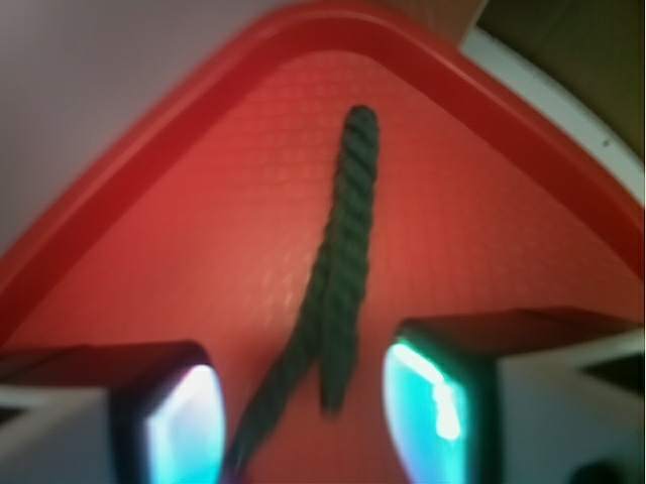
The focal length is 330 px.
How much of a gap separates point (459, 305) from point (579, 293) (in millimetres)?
55

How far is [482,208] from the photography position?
14.3 centimetres

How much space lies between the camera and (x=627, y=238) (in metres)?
0.132

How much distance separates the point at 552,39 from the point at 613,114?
49mm

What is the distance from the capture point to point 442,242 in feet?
0.458

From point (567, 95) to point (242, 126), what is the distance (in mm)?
169

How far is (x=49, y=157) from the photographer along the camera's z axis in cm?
14.6

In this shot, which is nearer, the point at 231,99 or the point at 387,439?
the point at 387,439

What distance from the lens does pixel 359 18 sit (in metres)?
0.148

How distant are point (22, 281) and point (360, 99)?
0.545ft

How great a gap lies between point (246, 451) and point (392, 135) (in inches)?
5.67

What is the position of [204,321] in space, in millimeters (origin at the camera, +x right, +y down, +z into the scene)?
(-41, 30, 133)

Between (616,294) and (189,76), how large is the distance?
0.212m

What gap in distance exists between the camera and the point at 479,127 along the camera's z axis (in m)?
0.148

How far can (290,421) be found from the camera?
0.410ft

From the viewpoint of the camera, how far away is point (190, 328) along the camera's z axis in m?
0.132

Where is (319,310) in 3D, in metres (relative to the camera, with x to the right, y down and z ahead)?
(0.005, 0.025, 0.130)

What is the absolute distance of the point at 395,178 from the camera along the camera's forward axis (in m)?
0.146

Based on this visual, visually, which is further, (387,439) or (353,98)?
(353,98)

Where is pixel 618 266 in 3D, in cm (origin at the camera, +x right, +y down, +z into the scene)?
(14.0, 0.9, 13.7)

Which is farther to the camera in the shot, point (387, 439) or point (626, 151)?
point (626, 151)
